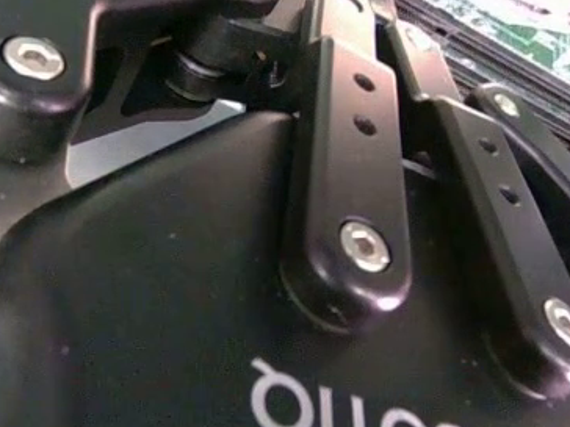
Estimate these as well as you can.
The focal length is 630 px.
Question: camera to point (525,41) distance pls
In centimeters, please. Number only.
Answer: 16.6

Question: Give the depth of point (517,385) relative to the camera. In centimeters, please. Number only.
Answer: 6.9

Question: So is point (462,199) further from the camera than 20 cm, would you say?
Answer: no

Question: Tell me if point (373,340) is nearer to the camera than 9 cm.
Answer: yes

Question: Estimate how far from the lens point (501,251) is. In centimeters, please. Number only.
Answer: 7.5

